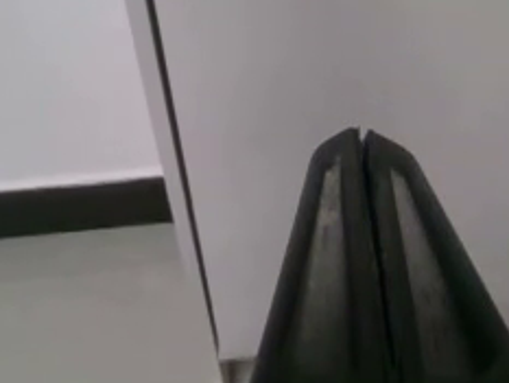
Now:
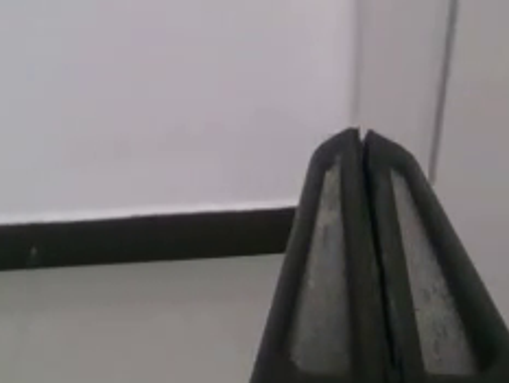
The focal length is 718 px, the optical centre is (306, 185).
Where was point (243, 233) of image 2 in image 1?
[76, 210]
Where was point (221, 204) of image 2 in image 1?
[46, 180]
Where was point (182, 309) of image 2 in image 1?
[7, 297]
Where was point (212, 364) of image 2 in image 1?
[33, 361]
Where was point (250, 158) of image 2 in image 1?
[68, 130]
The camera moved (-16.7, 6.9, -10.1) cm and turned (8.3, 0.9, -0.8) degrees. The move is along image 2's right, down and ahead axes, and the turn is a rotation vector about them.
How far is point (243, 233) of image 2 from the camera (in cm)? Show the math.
Same point in image 1: (76, 210)
Lens distortion: small
Corrected for the turn = (76, 210) rotated by (-8.3, -0.9, 0.8) degrees = (59, 312)
Disparity in x = 59 − 243 = -184 px
Pixels from centre = 59 − 306 = -247 px
Depth = (focal length × move right − pixels from centre × move ahead) / disparity = (718 × (-16.7) − (-247) × (-10.1)) / (-184) = (-11990.6 − 2494.7) / (-184) = -14485.3 / (-184) = 78.7 cm
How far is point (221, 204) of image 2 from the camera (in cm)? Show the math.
Same point in image 1: (46, 180)
Lens distortion: small
Corrected for the turn = (46, 180) rotated by (-8.3, -0.9, 0.8) degrees = (30, 281)
Disparity in x = 30 − 221 = -191 px
Pixels from centre = 30 − 306 = -276 px
Depth = (focal length × move right − pixels from centre × move ahead) / disparity = (718 × (-16.7) − (-276) × (-10.1)) / (-191) = (-11990.6 − 2787.6) / (-191) = -14778.2 / (-191) = 77.4 cm
